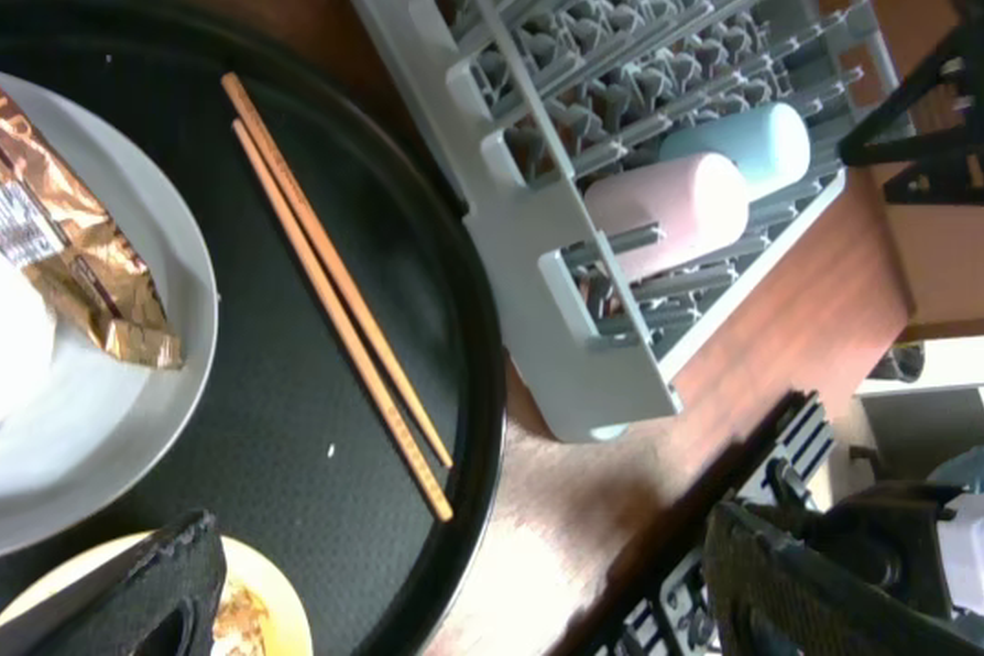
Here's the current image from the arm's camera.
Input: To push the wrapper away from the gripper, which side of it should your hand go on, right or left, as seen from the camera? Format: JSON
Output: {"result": "right"}
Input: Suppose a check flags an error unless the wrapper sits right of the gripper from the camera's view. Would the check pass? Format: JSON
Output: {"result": "no"}
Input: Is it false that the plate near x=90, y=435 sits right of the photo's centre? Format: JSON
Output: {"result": "yes"}
